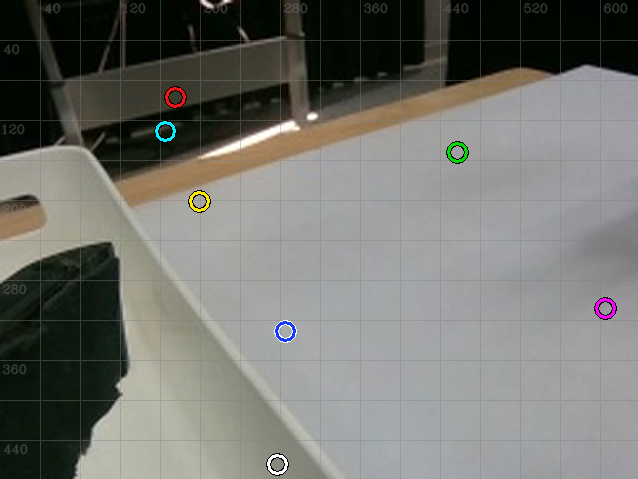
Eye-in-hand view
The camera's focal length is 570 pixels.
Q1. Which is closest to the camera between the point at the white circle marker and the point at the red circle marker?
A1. the point at the white circle marker

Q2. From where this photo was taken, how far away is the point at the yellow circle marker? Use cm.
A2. 44.8 cm

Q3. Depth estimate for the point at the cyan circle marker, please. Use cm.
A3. 222.3 cm

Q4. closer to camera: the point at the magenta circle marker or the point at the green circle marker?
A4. the point at the magenta circle marker

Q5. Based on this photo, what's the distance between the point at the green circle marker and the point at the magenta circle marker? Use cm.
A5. 22.6 cm

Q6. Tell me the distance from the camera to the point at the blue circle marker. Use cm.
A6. 31.0 cm

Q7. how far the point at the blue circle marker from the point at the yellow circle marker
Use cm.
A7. 17.6 cm

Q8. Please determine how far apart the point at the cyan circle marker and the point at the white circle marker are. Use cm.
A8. 219.9 cm

